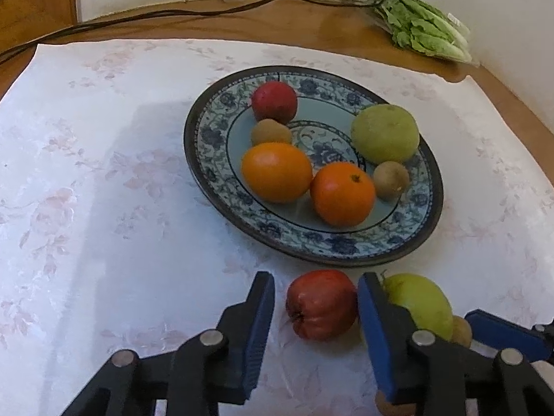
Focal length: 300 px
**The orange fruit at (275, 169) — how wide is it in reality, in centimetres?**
I'd say 3.6 centimetres.

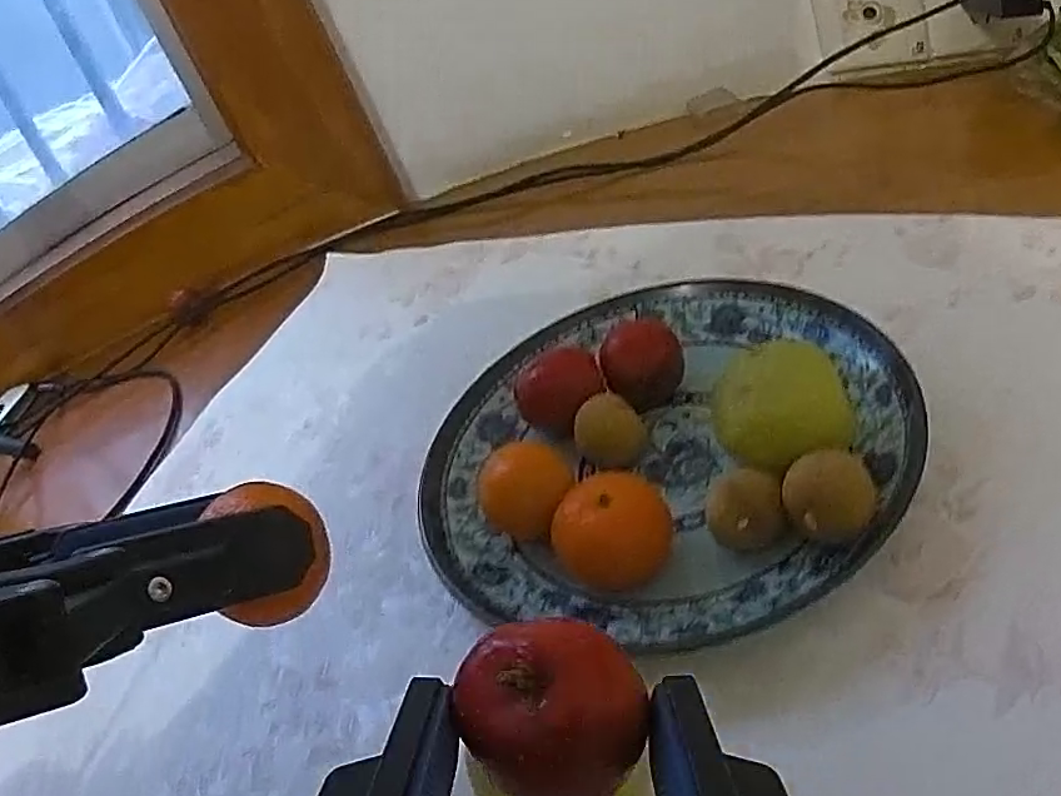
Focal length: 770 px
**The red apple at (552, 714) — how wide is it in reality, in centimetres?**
I'd say 2.7 centimetres.

